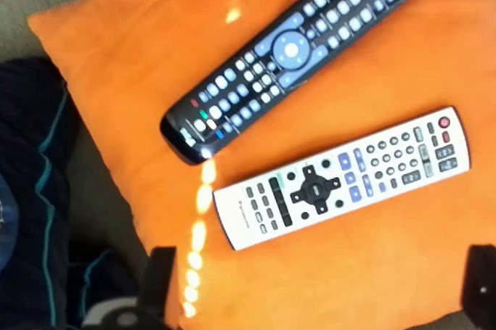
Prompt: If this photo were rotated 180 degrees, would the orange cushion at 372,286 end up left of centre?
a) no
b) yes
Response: b) yes

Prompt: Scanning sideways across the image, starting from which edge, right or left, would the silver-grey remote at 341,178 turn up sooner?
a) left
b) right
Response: b) right

